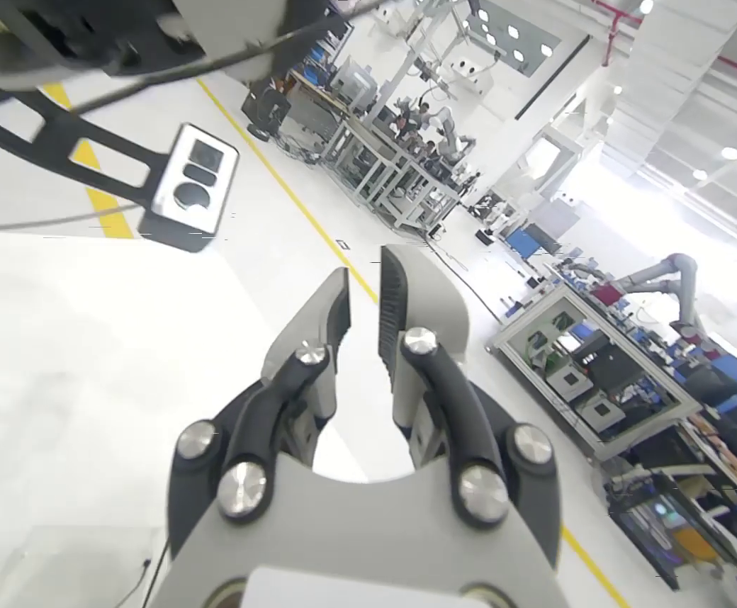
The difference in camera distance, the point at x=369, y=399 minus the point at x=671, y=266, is -0.98m.
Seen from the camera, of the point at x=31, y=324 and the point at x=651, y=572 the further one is the point at x=651, y=572.
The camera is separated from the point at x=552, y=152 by 5.42m.
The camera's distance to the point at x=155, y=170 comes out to 0.16m.
